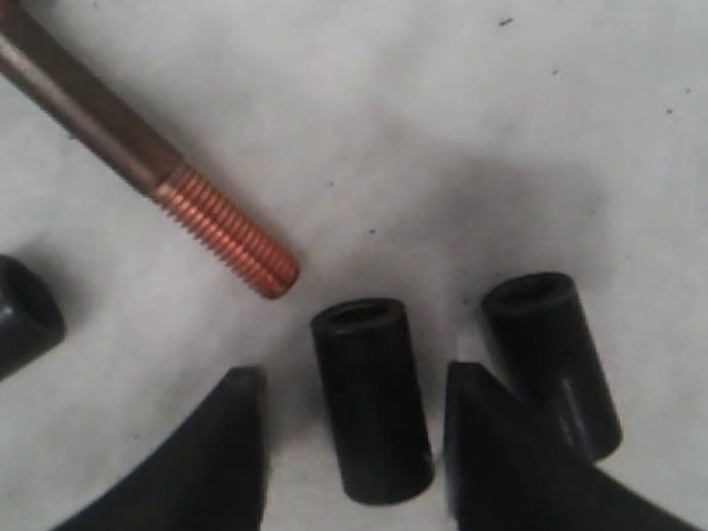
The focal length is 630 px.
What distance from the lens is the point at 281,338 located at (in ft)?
0.399

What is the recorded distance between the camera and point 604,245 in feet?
0.436

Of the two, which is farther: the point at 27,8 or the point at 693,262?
the point at 693,262

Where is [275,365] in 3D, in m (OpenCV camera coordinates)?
(-0.015, 0.019, 0.122)

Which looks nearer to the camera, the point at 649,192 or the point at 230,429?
the point at 230,429

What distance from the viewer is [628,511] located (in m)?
0.072

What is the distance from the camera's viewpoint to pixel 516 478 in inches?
3.15

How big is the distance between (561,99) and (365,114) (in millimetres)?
40

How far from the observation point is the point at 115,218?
0.365 feet

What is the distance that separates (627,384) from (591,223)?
3.7 centimetres

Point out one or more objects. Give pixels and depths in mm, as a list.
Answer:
- spare bolt [116,143]: 102 mm

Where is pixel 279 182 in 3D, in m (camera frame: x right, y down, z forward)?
(-0.014, -0.015, 0.116)

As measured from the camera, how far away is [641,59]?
127 mm

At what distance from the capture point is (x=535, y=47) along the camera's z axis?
122 mm

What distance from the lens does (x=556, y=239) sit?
0.428ft

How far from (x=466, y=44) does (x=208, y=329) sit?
0.072 m

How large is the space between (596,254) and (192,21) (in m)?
0.091
